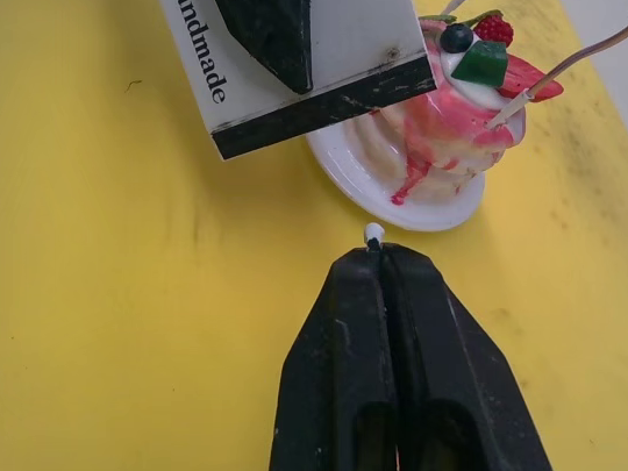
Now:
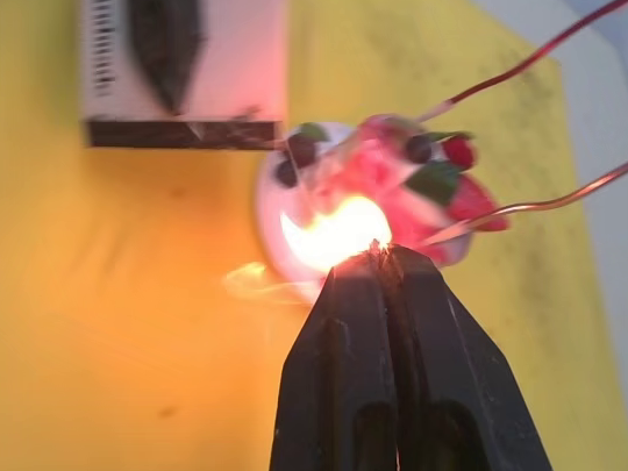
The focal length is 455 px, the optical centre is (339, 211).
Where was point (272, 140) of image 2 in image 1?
moved
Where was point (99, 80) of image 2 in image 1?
moved
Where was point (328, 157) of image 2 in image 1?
hidden
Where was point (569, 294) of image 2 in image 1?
[612, 164]
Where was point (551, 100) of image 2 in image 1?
out of view
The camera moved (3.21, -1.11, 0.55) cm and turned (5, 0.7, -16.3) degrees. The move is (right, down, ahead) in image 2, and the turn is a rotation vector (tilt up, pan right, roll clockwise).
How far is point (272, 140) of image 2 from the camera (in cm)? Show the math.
In image 1: it moved, so can't triangulate
Estimated depth ~ 17.1 cm
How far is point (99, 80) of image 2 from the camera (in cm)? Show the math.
In image 1: it moved, so can't triangulate
Estimated depth ~ 17.5 cm
